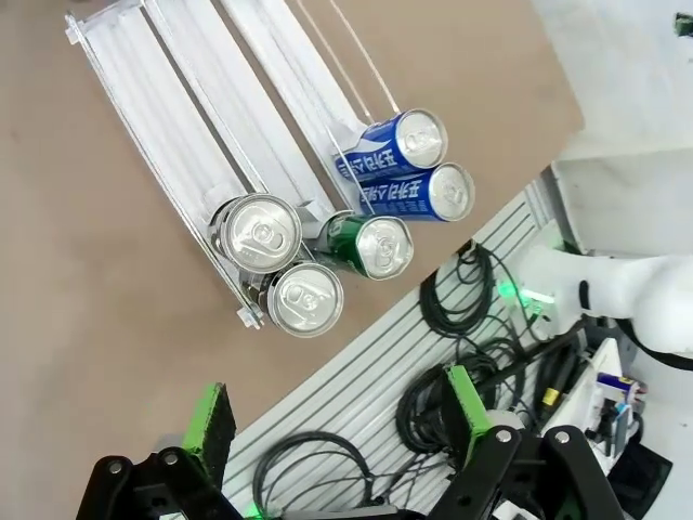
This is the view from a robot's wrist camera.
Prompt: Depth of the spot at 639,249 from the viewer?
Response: Close to 61.9 in.

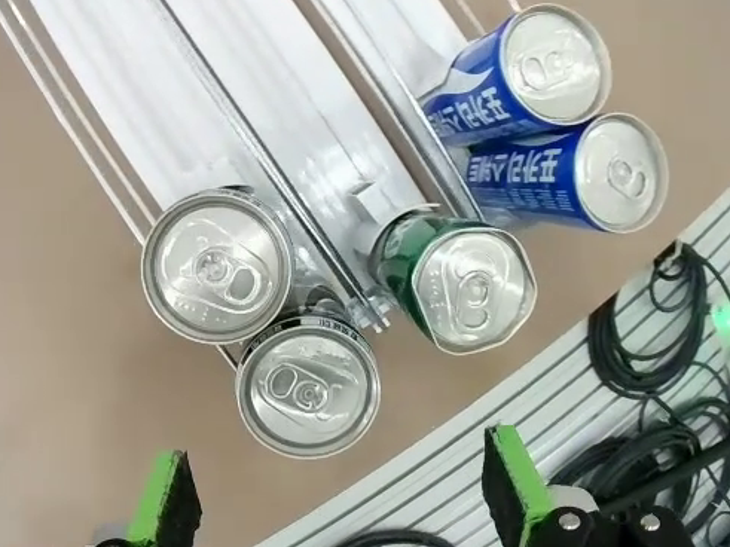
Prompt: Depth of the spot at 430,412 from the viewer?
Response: Close to 14.4 in.

